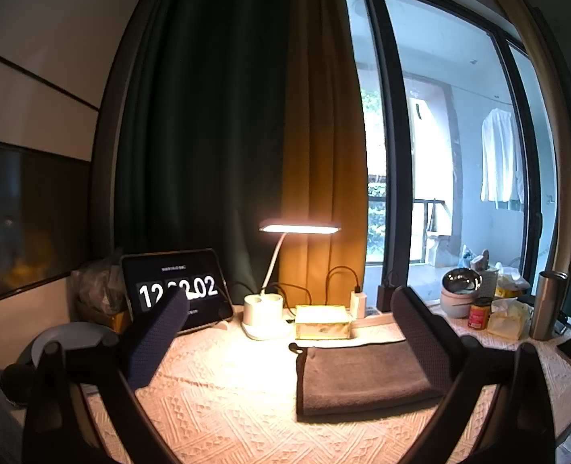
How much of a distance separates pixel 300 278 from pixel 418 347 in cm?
57.2

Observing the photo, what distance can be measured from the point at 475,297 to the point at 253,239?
2.016ft

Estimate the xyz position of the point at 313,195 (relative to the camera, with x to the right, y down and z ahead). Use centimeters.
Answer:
(6.8, -9.1, 60.3)

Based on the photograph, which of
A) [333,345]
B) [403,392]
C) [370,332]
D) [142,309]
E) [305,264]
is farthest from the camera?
[305,264]

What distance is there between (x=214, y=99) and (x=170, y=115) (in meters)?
0.129

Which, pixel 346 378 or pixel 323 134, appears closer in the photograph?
pixel 346 378

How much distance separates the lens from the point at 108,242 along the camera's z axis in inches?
20.57

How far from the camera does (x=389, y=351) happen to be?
1.404 ft

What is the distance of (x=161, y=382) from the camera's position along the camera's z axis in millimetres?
311

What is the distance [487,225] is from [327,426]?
2.256m

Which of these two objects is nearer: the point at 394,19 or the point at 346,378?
the point at 346,378

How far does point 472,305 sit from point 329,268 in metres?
0.403

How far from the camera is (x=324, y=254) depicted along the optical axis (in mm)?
636

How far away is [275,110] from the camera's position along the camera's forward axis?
60.7 centimetres

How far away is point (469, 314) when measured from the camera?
472mm

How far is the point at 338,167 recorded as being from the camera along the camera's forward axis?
0.590m

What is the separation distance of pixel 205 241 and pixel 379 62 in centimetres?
87.1

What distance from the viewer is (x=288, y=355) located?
45.1 centimetres

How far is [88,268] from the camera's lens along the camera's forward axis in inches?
15.88

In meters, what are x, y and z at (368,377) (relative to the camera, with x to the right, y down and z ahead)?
(0.139, 0.249, 0.350)

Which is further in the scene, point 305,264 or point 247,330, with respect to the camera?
point 305,264

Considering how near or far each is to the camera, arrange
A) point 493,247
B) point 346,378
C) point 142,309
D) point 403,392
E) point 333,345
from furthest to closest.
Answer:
point 493,247 → point 333,345 → point 142,309 → point 346,378 → point 403,392

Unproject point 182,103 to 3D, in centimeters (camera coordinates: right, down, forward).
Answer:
(-28.5, -34.9, 56.6)
